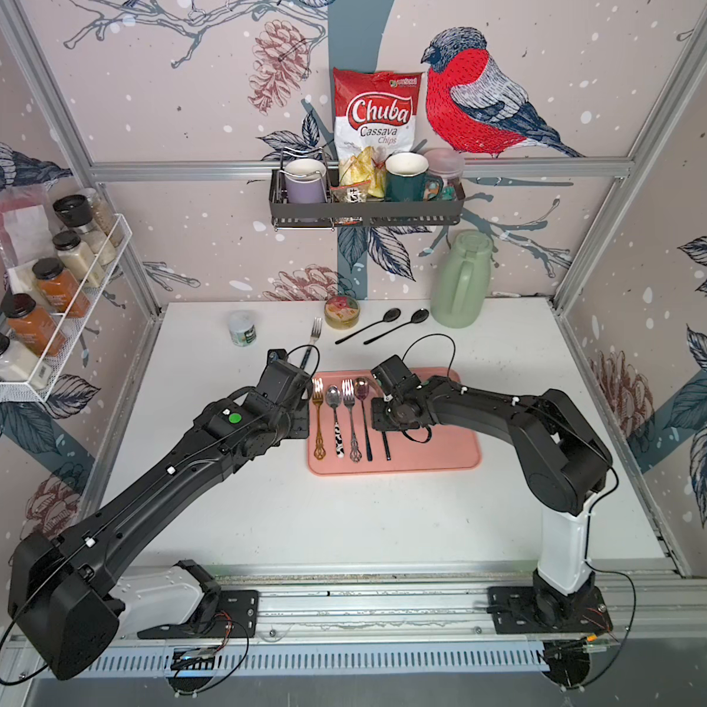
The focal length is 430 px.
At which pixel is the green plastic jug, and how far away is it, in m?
(459, 290), 1.022 m
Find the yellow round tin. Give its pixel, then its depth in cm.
(342, 312), 117.0 cm
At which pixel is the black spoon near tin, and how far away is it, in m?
(393, 313), 1.203 m
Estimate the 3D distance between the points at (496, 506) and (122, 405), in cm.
91.2
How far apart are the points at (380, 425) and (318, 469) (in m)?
0.17
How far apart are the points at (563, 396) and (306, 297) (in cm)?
83.3
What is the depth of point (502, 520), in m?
0.85
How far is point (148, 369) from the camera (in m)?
1.11
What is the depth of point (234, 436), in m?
0.52
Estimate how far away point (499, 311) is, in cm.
123.0
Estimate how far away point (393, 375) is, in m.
0.78
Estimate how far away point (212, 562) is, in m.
0.80
